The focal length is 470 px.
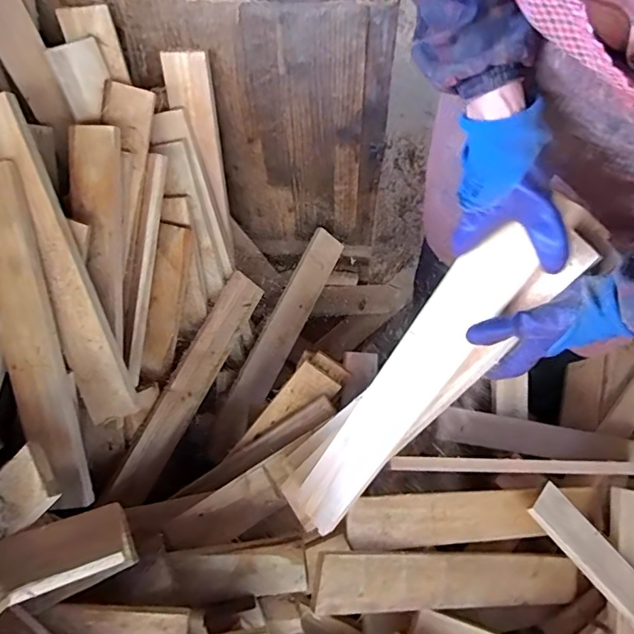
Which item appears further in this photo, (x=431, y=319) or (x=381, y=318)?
(x=381, y=318)

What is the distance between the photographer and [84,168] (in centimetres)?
71.2

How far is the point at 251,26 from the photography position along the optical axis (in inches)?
28.56

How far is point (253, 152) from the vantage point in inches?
36.73

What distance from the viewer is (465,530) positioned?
2.476ft

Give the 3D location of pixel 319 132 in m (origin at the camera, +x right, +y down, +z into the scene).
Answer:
(0.004, -0.343, 0.882)

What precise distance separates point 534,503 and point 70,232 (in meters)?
0.839

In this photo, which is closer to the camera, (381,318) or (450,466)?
(450,466)

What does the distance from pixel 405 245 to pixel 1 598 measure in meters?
1.091

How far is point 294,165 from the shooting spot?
0.955m

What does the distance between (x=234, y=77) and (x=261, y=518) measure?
0.722m

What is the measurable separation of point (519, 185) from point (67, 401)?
65.2 centimetres

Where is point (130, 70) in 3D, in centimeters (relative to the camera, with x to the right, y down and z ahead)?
(-31.4, -41.5, 79.8)

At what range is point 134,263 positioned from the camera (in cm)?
80.1

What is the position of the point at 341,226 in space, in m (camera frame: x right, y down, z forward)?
(0.055, -0.206, 1.084)

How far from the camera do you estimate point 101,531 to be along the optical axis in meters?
0.546

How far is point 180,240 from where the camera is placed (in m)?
0.837

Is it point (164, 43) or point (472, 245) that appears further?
point (164, 43)

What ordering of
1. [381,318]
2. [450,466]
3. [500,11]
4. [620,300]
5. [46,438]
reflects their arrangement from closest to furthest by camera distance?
[500,11], [620,300], [46,438], [450,466], [381,318]

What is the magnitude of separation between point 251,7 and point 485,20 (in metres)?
0.469

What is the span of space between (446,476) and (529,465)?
0.177 metres

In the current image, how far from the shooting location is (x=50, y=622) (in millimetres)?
570

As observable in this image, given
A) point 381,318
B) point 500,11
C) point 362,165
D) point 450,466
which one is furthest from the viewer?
point 381,318
